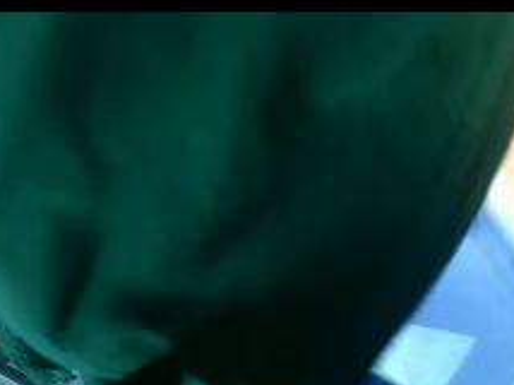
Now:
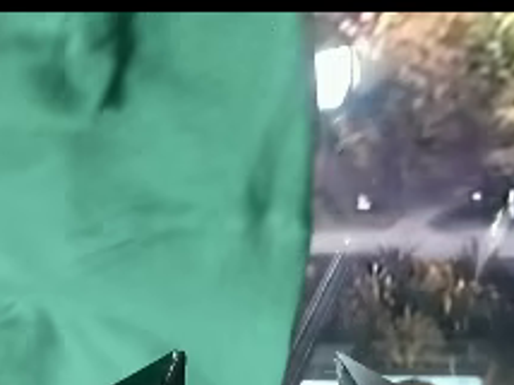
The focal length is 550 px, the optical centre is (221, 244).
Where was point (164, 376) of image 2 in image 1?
on the gripper
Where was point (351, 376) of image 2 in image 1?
on the gripper
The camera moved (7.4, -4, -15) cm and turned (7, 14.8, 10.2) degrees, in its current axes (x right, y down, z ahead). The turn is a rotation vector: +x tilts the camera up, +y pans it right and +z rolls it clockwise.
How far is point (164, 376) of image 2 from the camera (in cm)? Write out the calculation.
Same point in image 1: it moves with the camera, so can't triangulate
Estimated depth ≈ 14.1 cm
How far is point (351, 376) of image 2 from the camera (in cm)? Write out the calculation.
Same point in image 1: it moves with the camera, so can't triangulate
Estimated depth ≈ 14.2 cm
